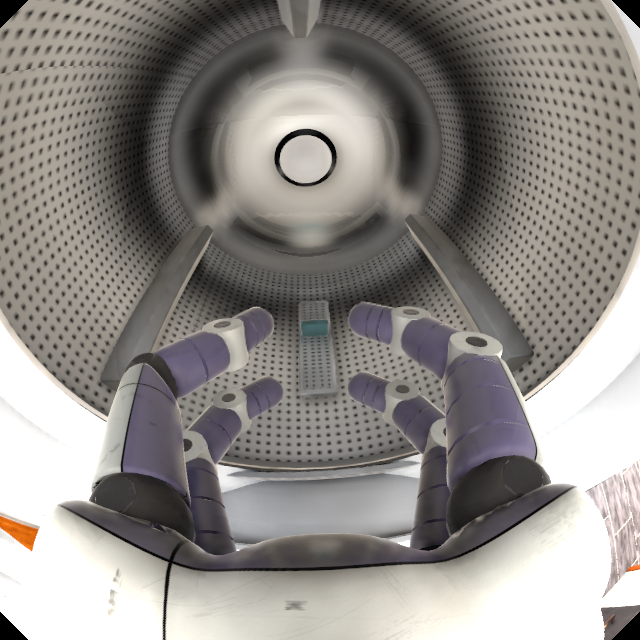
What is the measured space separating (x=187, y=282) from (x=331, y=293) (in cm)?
25.2

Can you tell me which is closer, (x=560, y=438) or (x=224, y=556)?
(x=224, y=556)

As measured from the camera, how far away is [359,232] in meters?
0.46

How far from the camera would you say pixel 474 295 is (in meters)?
0.25

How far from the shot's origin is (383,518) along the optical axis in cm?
16.3

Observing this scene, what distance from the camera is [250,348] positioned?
16.1 cm

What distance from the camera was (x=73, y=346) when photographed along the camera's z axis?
16.5 centimetres

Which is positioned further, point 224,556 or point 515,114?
point 515,114

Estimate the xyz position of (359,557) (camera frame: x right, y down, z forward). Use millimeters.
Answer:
(6, 37, 28)

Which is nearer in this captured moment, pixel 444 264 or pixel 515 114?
pixel 515 114

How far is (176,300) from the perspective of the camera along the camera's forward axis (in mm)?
304

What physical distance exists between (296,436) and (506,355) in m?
0.25

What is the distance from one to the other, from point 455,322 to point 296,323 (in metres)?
0.24

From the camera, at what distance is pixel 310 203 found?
42.0cm

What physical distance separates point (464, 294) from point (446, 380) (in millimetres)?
204

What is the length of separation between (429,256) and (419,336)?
0.27 meters

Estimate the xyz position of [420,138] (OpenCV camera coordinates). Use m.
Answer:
(0.167, -0.302, 0.339)

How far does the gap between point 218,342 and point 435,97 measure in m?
0.44

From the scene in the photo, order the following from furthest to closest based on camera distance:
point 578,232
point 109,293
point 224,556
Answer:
1. point 109,293
2. point 578,232
3. point 224,556

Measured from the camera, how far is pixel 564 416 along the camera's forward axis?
4.63 inches

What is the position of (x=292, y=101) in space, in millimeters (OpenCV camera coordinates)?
(-41, -328, 294)

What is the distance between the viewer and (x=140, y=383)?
0.08 metres

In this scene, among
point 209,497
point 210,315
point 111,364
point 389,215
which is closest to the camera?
point 209,497
